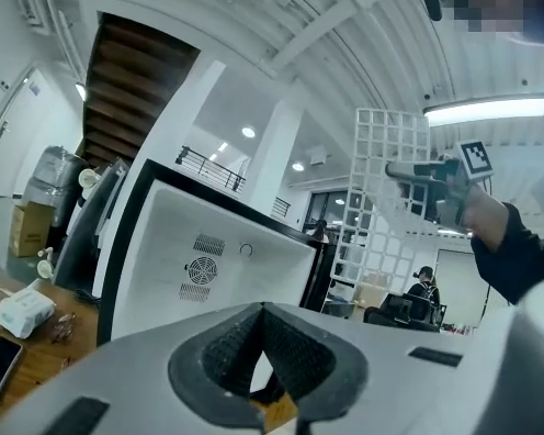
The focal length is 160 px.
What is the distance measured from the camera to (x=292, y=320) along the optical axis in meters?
0.084

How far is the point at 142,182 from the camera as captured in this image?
18.5cm

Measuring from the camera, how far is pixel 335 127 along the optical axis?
6.364 ft

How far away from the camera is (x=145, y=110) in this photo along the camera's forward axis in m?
1.582

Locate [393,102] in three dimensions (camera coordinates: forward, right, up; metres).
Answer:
(1.368, 1.317, 1.226)

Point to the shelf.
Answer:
[382,187]

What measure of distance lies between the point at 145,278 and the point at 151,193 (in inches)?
11.51

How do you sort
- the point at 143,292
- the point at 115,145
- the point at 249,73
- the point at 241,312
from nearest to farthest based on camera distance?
the point at 241,312, the point at 143,292, the point at 249,73, the point at 115,145

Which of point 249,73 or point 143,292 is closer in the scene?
point 143,292

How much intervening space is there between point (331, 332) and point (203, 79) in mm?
1888

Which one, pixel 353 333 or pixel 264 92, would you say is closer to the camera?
pixel 353 333

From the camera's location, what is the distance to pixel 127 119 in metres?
1.617

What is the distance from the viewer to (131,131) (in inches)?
71.30

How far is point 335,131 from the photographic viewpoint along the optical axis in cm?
194.1

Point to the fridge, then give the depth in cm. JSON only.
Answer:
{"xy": [224, 264], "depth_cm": 49.2}

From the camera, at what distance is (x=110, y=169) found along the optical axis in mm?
744

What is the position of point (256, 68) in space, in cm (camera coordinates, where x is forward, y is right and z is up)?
(128.3, -12.6, 143.9)

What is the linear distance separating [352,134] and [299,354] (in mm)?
2604

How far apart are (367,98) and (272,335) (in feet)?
7.290
